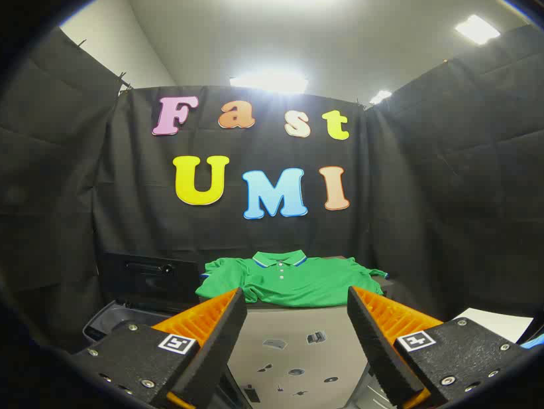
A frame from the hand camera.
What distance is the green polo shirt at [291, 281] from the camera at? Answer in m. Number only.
0.43

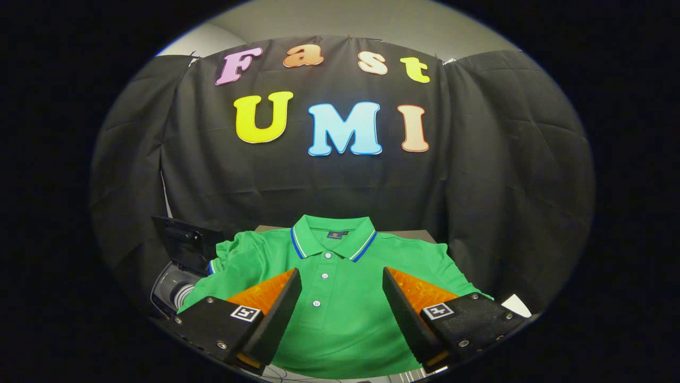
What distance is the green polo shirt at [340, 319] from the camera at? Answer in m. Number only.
0.14

